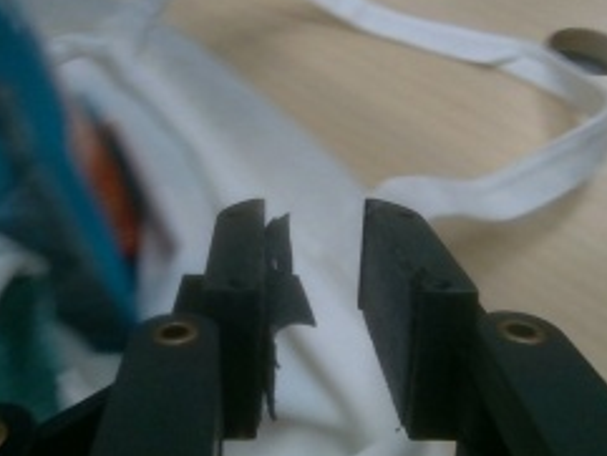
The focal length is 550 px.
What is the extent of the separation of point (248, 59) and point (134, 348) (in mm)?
298

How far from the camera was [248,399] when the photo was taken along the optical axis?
0.260ft

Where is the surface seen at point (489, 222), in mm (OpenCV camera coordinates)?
(89, -3, 270)

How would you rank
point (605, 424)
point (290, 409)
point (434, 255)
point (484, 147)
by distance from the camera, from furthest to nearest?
point (484, 147), point (290, 409), point (434, 255), point (605, 424)

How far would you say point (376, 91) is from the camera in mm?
323

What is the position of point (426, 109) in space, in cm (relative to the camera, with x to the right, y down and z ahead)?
(7.0, -6.8, 31.5)

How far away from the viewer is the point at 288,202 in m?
0.266

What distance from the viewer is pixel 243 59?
33.9cm

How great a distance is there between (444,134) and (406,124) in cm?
2.1

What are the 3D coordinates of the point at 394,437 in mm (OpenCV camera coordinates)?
(32, 76, 203)

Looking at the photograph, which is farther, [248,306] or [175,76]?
[175,76]

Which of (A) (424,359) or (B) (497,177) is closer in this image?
(A) (424,359)

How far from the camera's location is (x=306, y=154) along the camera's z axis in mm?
285

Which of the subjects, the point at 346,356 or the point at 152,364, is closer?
the point at 152,364

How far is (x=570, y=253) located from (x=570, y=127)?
85 mm

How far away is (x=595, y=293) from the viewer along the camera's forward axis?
0.821ft

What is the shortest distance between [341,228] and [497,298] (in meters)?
0.075

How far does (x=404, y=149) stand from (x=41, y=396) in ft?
0.685

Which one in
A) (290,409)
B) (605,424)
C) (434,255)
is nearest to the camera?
(605,424)

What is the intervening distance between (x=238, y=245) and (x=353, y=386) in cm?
13.7

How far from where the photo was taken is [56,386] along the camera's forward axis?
202 millimetres

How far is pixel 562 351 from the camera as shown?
0.069 m

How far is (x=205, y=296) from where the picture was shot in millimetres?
76
